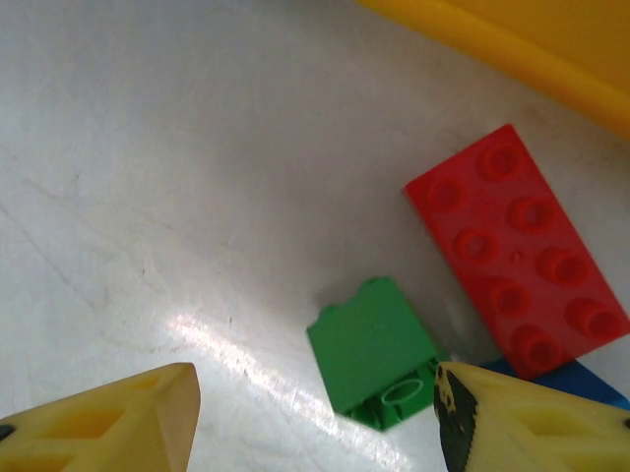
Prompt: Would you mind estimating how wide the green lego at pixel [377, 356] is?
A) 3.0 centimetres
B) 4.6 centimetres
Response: A

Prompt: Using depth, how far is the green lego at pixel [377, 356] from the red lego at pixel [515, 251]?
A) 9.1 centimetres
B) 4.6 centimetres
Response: B

